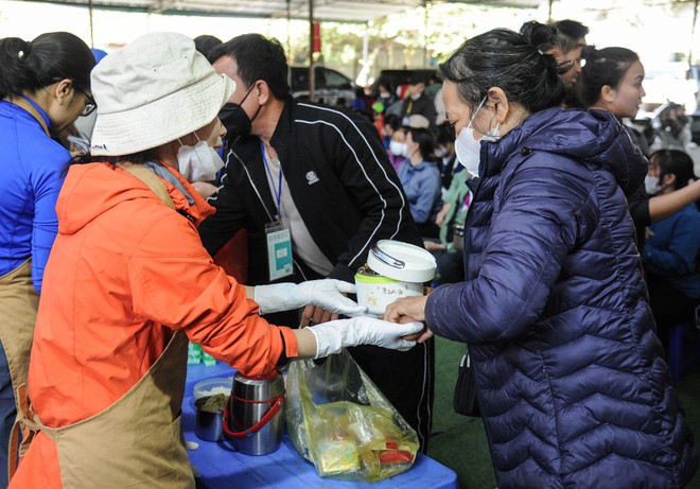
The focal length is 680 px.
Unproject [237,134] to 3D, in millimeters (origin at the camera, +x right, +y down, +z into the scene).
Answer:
(-406, -397, 2449)

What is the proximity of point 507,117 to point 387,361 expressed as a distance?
1.13m

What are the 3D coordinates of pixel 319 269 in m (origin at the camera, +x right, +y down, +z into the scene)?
(-0.12, 0.10, 2.63)

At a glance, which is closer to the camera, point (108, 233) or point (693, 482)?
point (108, 233)

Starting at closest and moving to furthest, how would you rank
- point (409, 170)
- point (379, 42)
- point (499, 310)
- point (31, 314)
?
1. point (499, 310)
2. point (31, 314)
3. point (409, 170)
4. point (379, 42)

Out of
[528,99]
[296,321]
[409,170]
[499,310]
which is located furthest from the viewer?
[409,170]

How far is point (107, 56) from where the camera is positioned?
1.47m

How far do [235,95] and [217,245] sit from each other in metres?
0.65

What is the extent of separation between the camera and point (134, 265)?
4.41ft

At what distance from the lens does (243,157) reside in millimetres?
2564

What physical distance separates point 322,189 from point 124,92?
3.44 ft

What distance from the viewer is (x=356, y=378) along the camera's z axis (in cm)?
201

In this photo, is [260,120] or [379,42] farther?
[379,42]

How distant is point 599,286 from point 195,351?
166 cm

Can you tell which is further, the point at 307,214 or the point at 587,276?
the point at 307,214

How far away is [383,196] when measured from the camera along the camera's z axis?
7.70 feet

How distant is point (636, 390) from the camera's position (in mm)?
1403

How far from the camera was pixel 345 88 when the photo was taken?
1661 centimetres

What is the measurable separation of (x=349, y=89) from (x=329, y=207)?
577 inches

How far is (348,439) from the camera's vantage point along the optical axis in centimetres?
181

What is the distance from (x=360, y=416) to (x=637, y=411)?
764 millimetres

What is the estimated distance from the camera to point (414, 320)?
1.71 meters

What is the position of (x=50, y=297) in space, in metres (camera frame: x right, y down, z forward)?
(-0.65, 0.11, 1.47)
